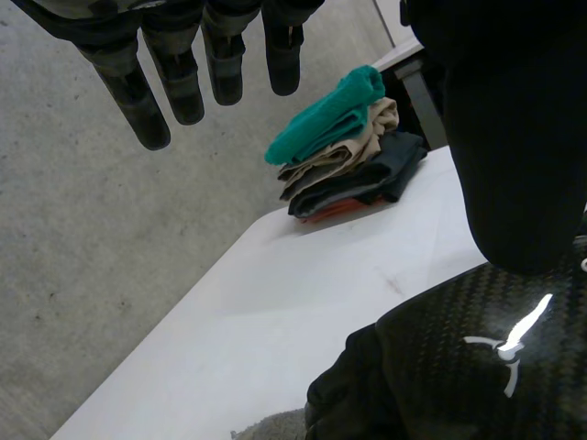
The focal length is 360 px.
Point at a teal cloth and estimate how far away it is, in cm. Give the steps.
Pixel: (337, 118)
Opposite edges: (278, 164), (382, 81)
Size in pixels = sqrt((382 - 278)^2 + (164 - 81)^2) = 133 px
Physical size ≈ 22.0 cm
Depth = focal length * physical size / size in pixels = 360 * 22.0 / 133 = 59.5 cm
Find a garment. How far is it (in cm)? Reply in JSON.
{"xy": [347, 153], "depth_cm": 58.1}
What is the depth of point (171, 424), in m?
0.400
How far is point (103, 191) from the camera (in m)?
0.694
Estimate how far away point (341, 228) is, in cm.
61.9
